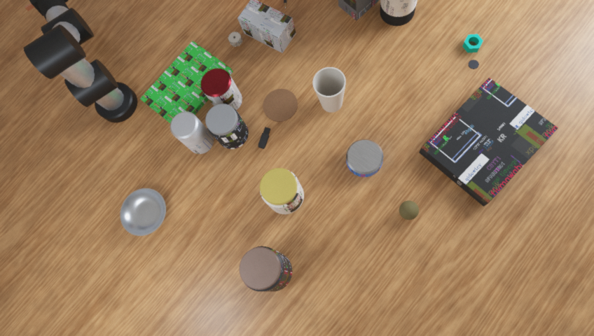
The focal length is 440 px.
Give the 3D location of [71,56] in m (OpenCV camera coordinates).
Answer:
(-0.468, -0.232, 0.911)

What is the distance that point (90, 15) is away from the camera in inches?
49.43

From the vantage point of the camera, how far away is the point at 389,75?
1085 mm

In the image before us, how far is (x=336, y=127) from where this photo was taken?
1067 millimetres

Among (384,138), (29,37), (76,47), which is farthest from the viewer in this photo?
(29,37)

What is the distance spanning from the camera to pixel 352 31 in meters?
1.132

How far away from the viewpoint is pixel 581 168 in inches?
38.03

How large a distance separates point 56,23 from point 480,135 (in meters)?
1.017

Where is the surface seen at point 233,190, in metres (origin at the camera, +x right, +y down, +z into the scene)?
(-0.153, 0.055, 1.057)

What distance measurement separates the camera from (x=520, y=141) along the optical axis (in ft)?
3.154

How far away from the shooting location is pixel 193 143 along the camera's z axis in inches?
40.12

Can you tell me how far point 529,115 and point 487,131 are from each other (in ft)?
0.320

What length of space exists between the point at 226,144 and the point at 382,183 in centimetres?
37.8

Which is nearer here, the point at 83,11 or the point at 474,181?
the point at 474,181

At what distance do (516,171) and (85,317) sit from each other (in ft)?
3.365

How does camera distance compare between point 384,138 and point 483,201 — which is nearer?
point 483,201

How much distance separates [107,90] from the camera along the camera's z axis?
1.033 metres
